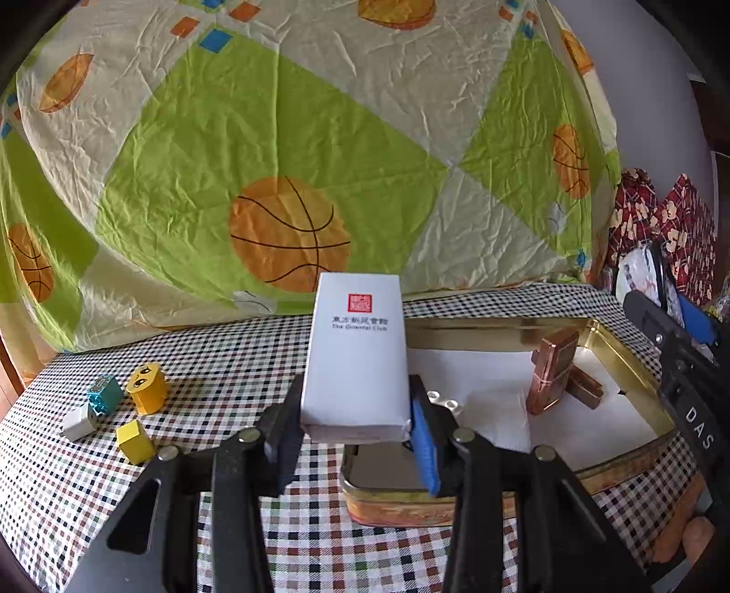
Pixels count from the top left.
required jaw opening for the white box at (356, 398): 0.040 m.
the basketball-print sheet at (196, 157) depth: 0.270 m.
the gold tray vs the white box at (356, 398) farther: The gold tray.
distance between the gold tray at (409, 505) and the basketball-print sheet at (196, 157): 0.405 m.
